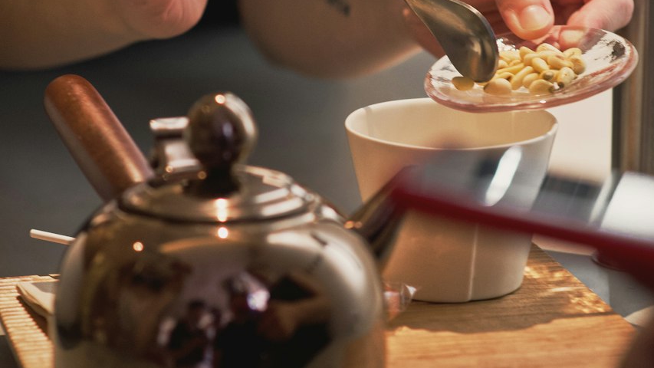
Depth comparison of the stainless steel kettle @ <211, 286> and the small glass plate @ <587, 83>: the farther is the small glass plate.
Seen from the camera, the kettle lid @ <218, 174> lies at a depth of 30 inches.
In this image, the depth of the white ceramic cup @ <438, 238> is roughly 35 inches.
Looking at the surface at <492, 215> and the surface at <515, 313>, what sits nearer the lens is the surface at <492, 215>.
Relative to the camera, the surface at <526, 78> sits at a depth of 39 inches.
